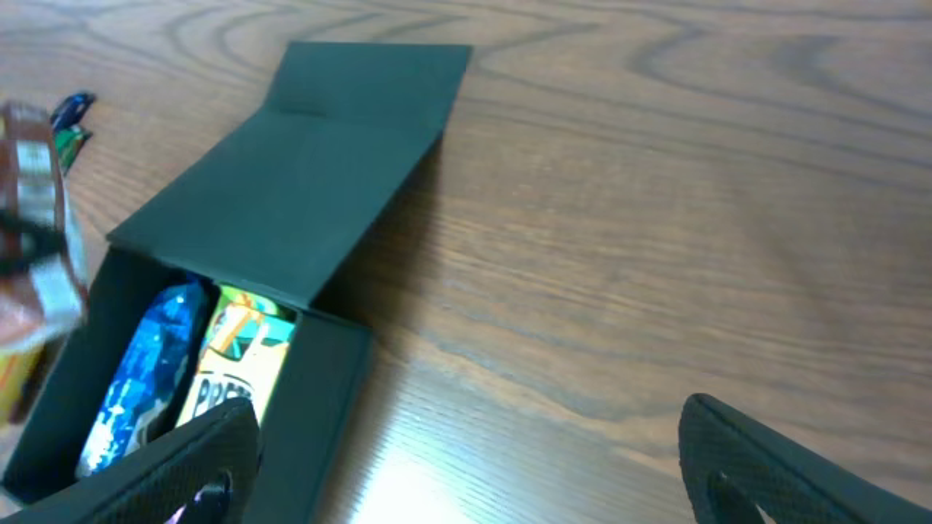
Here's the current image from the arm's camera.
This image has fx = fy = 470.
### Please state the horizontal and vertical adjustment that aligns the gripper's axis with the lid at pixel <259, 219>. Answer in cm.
14.5 cm to the left and 4.2 cm down.

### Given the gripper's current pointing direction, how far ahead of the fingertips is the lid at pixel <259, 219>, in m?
0.244 m.

